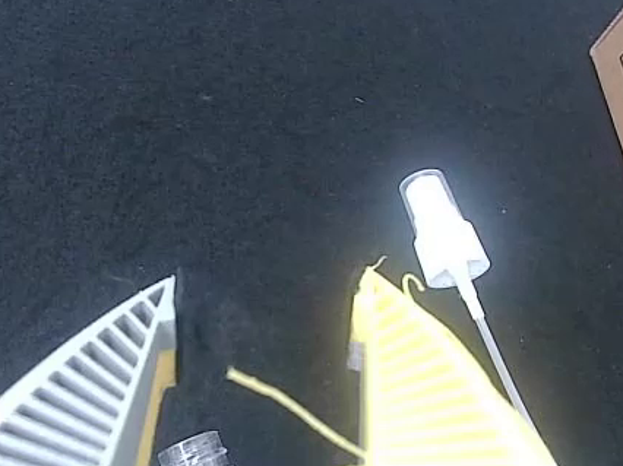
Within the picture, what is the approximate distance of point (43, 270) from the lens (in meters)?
0.223

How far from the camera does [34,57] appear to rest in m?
0.261

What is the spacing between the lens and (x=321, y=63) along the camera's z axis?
11.54 inches

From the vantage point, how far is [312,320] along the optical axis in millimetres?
237

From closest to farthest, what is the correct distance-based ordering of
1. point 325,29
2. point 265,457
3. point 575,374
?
1. point 265,457
2. point 575,374
3. point 325,29

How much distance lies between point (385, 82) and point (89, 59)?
0.128 metres

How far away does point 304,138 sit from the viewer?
10.75 inches

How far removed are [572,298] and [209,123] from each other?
157 mm

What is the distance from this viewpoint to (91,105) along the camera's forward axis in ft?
0.842

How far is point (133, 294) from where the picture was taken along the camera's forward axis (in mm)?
227

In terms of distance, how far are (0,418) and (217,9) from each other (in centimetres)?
24.1

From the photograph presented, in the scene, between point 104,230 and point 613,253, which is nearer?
point 104,230

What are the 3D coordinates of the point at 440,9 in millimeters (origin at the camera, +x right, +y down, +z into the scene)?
(63, -109, 325)

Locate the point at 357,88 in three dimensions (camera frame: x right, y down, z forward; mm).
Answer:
(20, -64, 292)

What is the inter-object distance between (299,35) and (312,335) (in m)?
0.140

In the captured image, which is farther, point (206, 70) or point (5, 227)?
point (206, 70)

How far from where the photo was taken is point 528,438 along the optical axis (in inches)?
3.62

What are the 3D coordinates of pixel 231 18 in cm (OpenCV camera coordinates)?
(-3.6, -9.7, 29.4)

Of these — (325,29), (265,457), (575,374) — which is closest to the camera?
(265,457)

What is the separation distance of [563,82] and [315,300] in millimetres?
170

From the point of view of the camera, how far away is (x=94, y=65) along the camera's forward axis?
0.266 meters

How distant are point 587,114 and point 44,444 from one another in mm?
290

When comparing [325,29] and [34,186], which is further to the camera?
[325,29]
